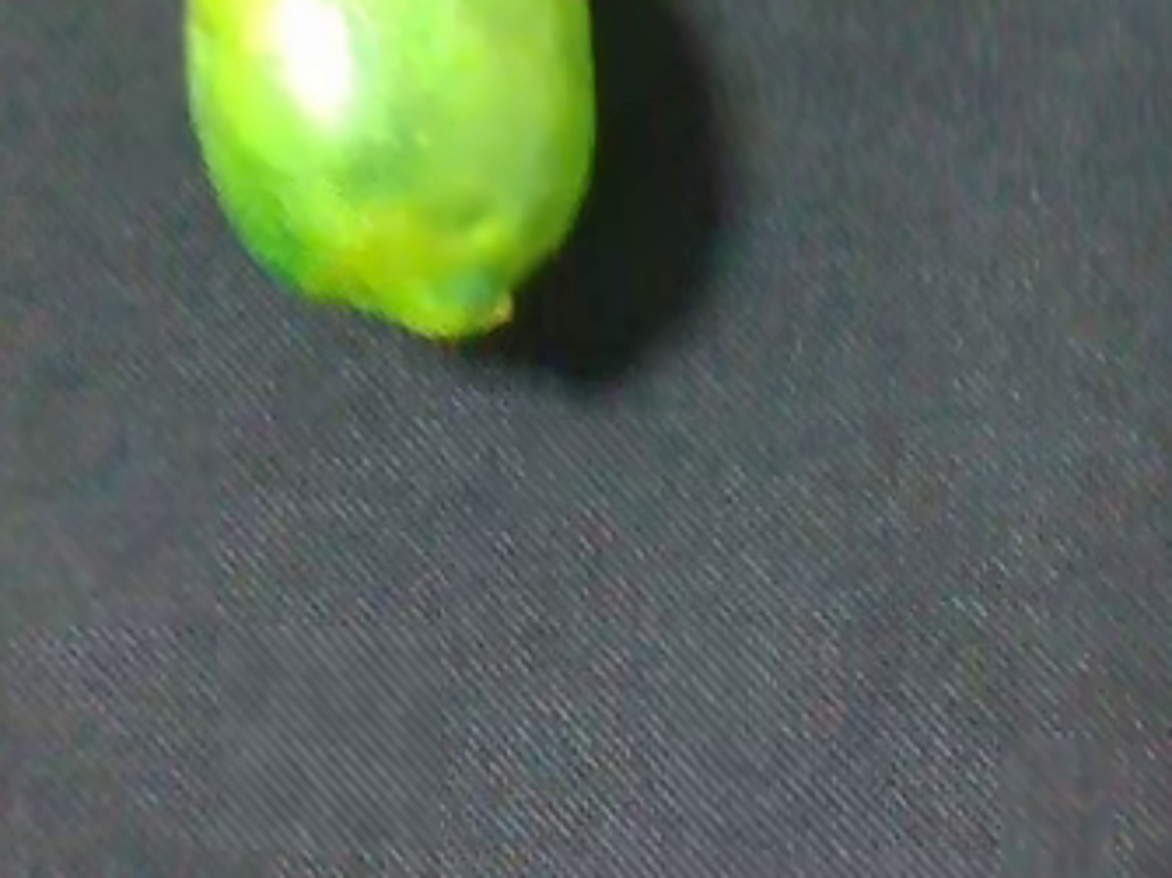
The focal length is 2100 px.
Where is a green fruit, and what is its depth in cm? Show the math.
Location: (390, 54)
Endpoints: (187, 52), (589, 52)
Apparent size = 589 - 187 = 402 px
Actual size: about 6.1 cm
Depth = focal length * actual size / apparent size = 2100 * 6.1 / 402 = 31.9 cm
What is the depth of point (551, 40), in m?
0.317
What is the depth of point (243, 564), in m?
0.357
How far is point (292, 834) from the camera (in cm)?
35.2
